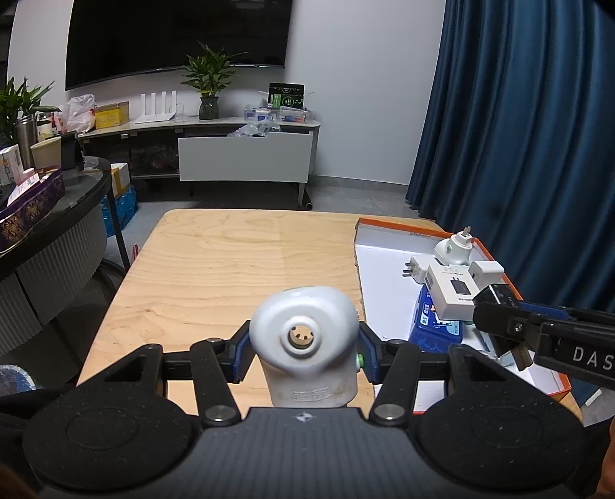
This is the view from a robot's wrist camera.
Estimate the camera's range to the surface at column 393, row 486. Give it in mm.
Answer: 37
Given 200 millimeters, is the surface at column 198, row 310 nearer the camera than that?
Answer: nope
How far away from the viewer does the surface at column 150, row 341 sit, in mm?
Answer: 249
